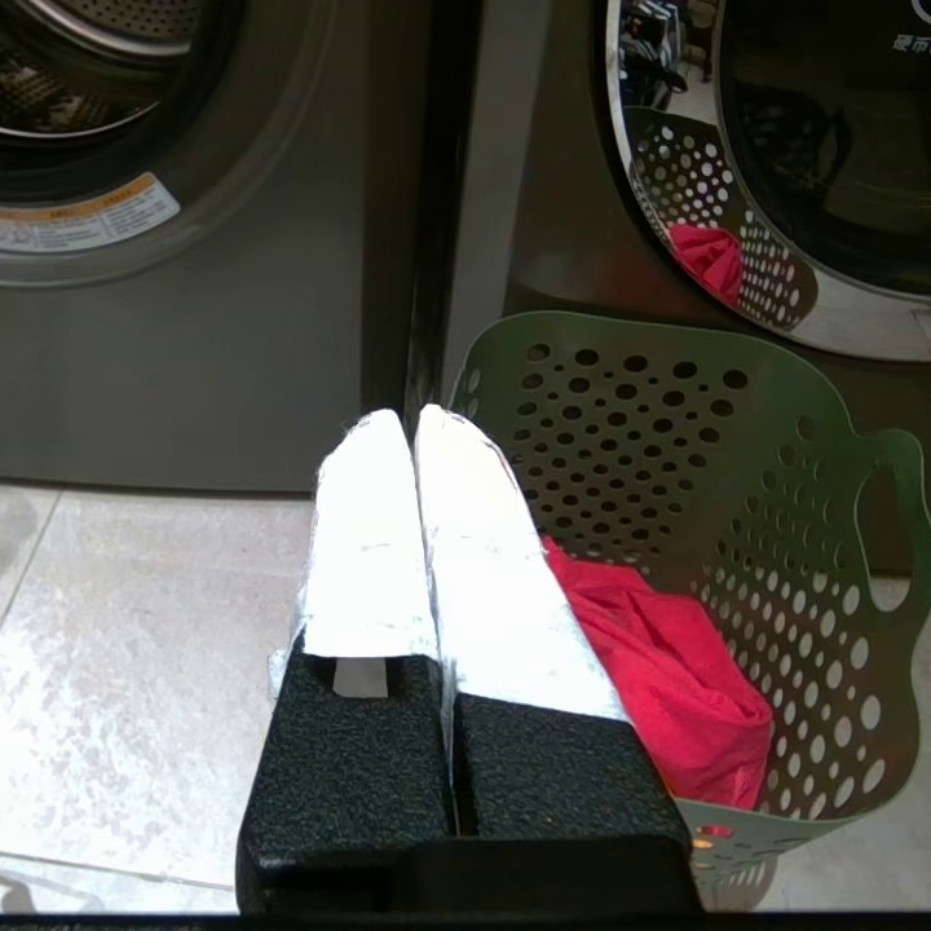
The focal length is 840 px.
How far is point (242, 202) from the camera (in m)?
0.66
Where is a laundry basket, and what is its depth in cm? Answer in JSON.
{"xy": [669, 428], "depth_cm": 71.1}
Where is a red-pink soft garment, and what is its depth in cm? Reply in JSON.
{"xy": [709, 247], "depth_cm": 59.7}
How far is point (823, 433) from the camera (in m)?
0.61
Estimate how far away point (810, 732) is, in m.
0.54
